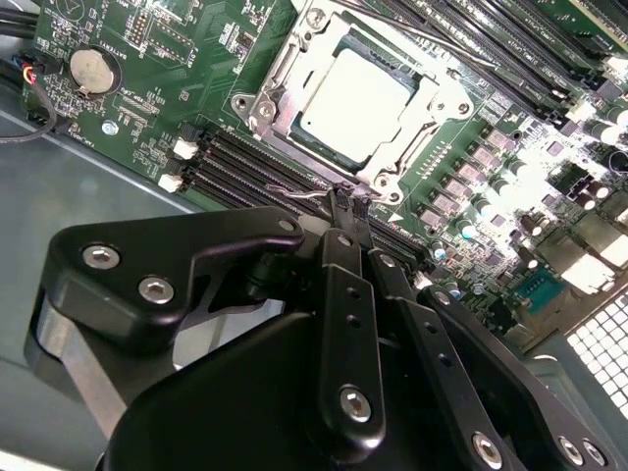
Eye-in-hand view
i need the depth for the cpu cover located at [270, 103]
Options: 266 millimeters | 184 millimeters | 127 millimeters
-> 184 millimeters
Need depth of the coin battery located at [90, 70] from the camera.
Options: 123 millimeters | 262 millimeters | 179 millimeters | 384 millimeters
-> 179 millimeters
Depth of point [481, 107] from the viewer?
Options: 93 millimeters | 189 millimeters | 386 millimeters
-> 189 millimeters
